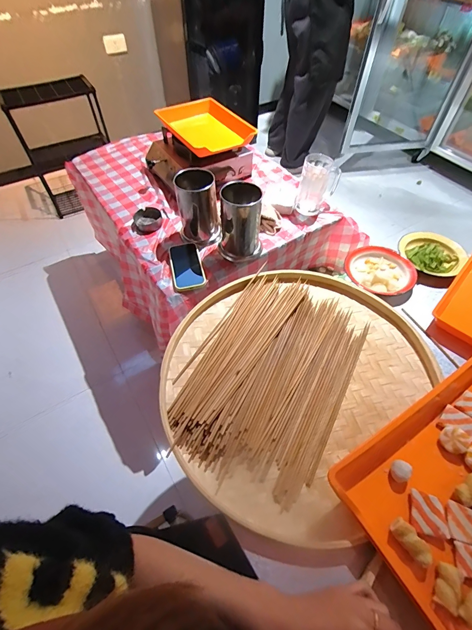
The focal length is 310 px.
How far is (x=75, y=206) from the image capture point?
5.323 ft

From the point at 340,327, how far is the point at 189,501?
723 millimetres

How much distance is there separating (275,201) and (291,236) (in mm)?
131

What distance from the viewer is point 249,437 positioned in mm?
509

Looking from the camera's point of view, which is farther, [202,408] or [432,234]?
[432,234]

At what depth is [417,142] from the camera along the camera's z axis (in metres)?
2.027

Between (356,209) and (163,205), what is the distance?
130.2cm

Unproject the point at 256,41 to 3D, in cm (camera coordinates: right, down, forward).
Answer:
(13.0, -173.1, 199.2)

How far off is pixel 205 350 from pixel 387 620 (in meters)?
0.435

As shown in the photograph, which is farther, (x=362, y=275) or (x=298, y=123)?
(x=298, y=123)

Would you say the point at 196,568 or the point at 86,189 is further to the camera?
the point at 86,189

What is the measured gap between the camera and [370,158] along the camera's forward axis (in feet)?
7.552

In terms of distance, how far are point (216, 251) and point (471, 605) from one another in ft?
2.543

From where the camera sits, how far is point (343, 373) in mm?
586

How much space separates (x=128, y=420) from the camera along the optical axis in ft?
3.654

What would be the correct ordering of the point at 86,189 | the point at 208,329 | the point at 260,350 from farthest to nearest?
the point at 86,189 → the point at 208,329 → the point at 260,350

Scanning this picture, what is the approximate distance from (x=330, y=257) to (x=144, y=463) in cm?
90.3

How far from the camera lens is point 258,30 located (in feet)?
6.443

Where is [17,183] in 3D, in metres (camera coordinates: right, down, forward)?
(-1.251, -0.751, 1.799)

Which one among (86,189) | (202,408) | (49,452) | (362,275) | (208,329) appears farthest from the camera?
(86,189)

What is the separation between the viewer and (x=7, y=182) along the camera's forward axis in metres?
1.766

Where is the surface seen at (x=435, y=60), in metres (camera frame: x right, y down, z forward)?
(1.291, -1.648, 2.036)

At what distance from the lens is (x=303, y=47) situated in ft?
5.026
